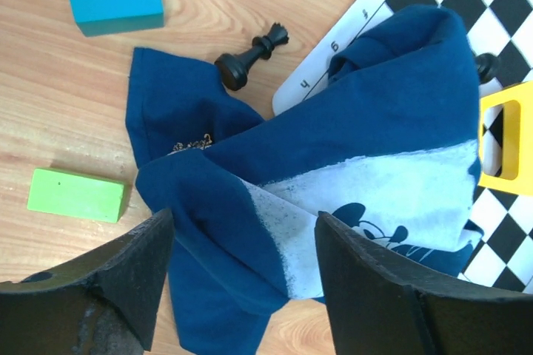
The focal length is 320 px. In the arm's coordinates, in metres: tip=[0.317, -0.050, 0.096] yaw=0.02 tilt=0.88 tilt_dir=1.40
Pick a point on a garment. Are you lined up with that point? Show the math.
Garment: pixel (364, 155)
Where the gripper would land, going straight down: (242, 217)
Error right in the picture ≈ 0.075 m
Error up in the picture ≈ 0.032 m
Picture right, in the arm's axes = (cos(yaw), sin(yaw)) = (cos(0.02), sin(0.02)) = (1.000, 0.020)
Picture up, in the arm's axes = (-sin(yaw), cos(yaw)) = (-0.020, 1.000)
Move = error right × picture right + error up × picture up = 0.075 × (1.000, 0.020) + 0.032 × (-0.020, 1.000) = (0.074, 0.034) m
Goal = tip + move = (0.317, -0.050) + (0.074, 0.034) = (0.391, -0.016) m
Distance to move = √(0.074² + 0.034²) = 0.081 m
Lined up (within 0.02 m)? 0.081 ≥ 0.02, so no
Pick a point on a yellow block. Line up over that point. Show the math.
Yellow block: pixel (521, 97)
Where the gripper would land, going straight down: (242, 217)
Error right in the picture ≈ 0.240 m
Error up in the picture ≈ 0.084 m
Picture right, in the arm's axes = (cos(yaw), sin(yaw)) = (cos(0.02), sin(0.02)) = (1.000, 0.020)
Picture up, in the arm's axes = (-sin(yaw), cos(yaw)) = (-0.020, 1.000)
Move = error right × picture right + error up × picture up = 0.240 × (1.000, 0.020) + 0.084 × (-0.020, 1.000) = (0.238, 0.089) m
Goal = tip + move = (0.317, -0.050) + (0.238, 0.089) = (0.555, 0.039) m
Distance to move = √(0.238² + 0.089²) = 0.254 m
Already lined up (within 0.02 m)? 0.254 ≥ 0.02, so no
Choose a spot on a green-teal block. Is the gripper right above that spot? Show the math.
Green-teal block: pixel (67, 194)
Where the gripper would land, going straight down: (242, 217)
Error right in the picture ≈ -0.092 m
Error up in the picture ≈ 0.007 m
Picture right, in the arm's axes = (cos(yaw), sin(yaw)) = (cos(0.02), sin(0.02)) = (1.000, 0.020)
Picture up, in the arm's axes = (-sin(yaw), cos(yaw)) = (-0.020, 1.000)
Move = error right × picture right + error up × picture up = -0.092 × (1.000, 0.020) + 0.007 × (-0.020, 1.000) = (-0.092, 0.005) m
Goal = tip + move = (0.317, -0.050) + (-0.092, 0.005) = (0.225, -0.045) m
Distance to move = √((-0.092)² + 0.005²) = 0.092 m
Lined up (within 0.02 m)? 0.092 ≥ 0.02, so no
